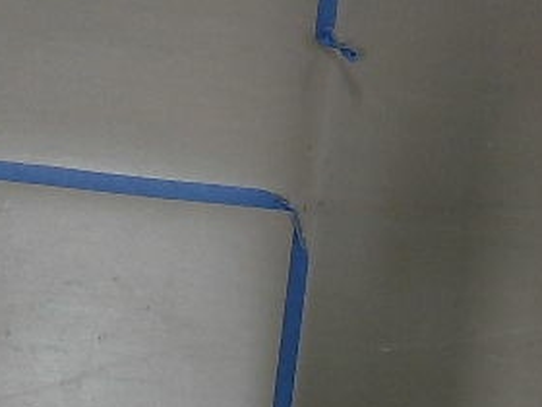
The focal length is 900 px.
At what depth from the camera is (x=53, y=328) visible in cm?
47.9

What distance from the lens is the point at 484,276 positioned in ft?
1.566

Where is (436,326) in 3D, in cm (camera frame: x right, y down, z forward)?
(8.9, 6.6, 47.9)

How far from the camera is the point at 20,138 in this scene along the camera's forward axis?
18.59 inches

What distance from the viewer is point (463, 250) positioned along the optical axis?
0.476 m

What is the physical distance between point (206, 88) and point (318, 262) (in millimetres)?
108

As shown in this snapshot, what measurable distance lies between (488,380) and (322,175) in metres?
0.144

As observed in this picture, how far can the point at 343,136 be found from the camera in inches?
18.60

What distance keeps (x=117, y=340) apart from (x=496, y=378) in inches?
8.12

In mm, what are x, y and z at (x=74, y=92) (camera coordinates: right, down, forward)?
(-101, -57, 471)

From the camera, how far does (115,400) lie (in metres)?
0.481

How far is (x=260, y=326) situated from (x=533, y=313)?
5.80 inches

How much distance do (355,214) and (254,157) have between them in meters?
0.061

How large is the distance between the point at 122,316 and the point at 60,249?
48 mm

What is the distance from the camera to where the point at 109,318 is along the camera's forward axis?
47.8 centimetres

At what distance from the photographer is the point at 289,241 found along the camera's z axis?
0.476 metres

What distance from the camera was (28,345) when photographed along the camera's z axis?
1.571 feet

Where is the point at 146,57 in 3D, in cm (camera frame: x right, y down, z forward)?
(-6.4, -7.5, 47.0)
